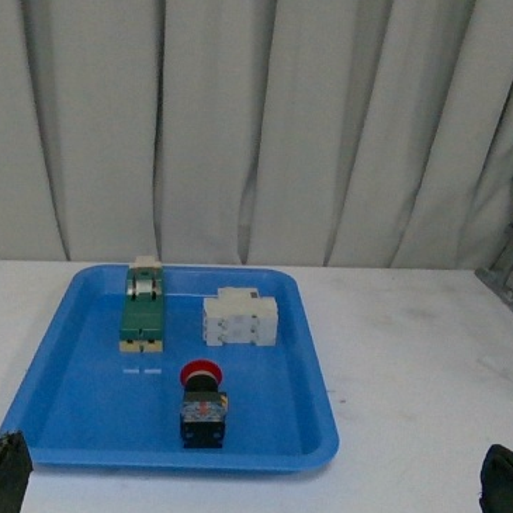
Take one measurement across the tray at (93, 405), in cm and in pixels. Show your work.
True span ≈ 26.5 cm
Edge pixels: (31, 363), (319, 373)
Span in pixels = √((319 - 31)² + (373 - 363)²) = 288 px
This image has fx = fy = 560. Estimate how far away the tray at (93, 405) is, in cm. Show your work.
Depth = focal length · true span / span in pixels = 560 · 26.5 / 288 = 51.5 cm
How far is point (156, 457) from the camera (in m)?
0.43
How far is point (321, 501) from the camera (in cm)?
42.4
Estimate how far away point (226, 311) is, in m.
0.59
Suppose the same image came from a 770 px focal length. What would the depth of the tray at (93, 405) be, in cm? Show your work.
Depth = focal length · true span / span in pixels = 770 · 26.5 / 288 = 70.9 cm
